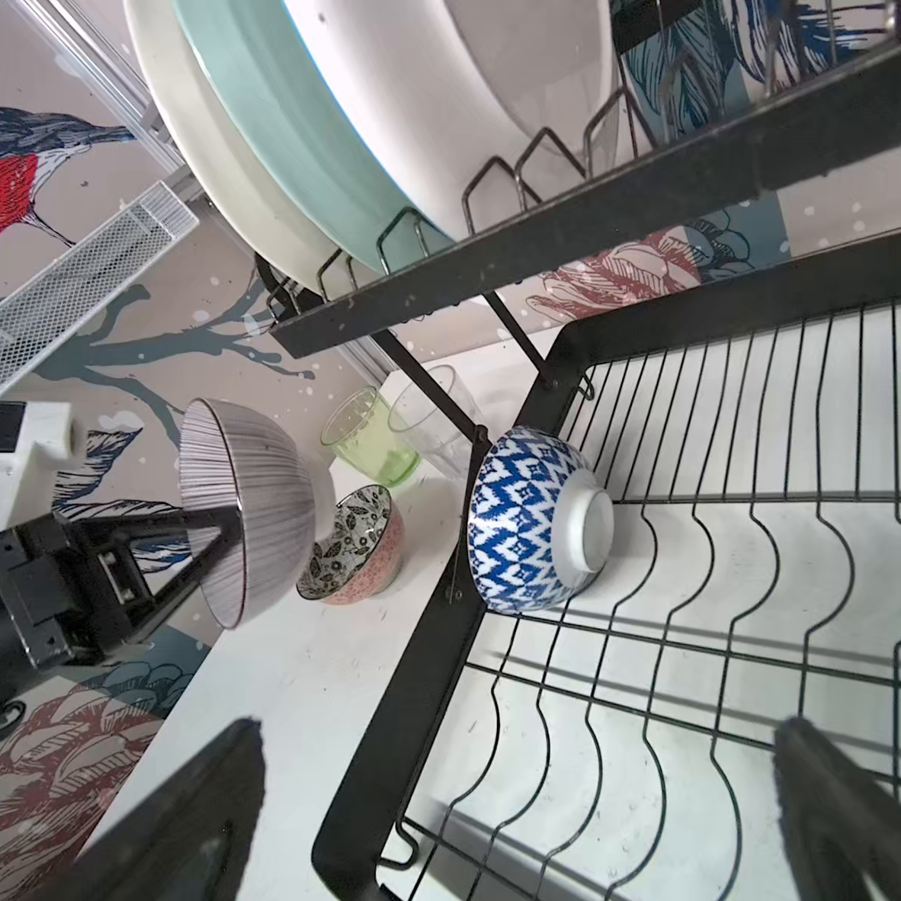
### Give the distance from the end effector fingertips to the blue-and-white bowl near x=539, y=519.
The blue-and-white bowl is 19.8 cm away.

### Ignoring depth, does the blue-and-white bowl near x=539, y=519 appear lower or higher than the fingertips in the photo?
The blue-and-white bowl near x=539, y=519 is higher in the photo.

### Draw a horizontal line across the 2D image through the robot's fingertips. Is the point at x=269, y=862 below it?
Yes.

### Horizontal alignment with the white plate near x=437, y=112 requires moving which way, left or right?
I'd say left.

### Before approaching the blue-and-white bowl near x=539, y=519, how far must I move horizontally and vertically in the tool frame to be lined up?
Move the gripper 1.4 cm right and 7.7 cm down.

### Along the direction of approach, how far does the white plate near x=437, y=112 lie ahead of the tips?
Close to 12.0 cm.

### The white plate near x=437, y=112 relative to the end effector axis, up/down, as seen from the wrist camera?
Around 10.3 cm up, I think.

